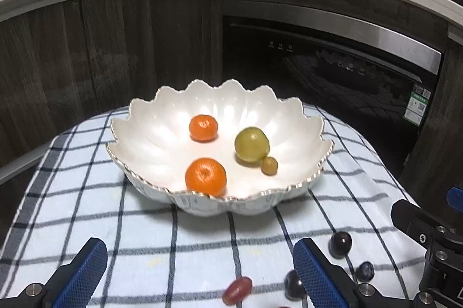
- Looking at the green fruit seen at (251, 144), how wide is it? [millimetres]
- 44mm
- Could you tell me how far apart the green fruit seen at (251, 144) and the white scalloped bowl seen at (152, 148) really are? [millimetres]
- 144mm
- What's the distance to the built-in oven seen at (366, 74) from the camera position? [millimetres]
- 398mm
- Between the green fruit seen at (251, 144) and the white scalloped bowl seen at (152, 148), which is further from where the shot was taken?
- The white scalloped bowl
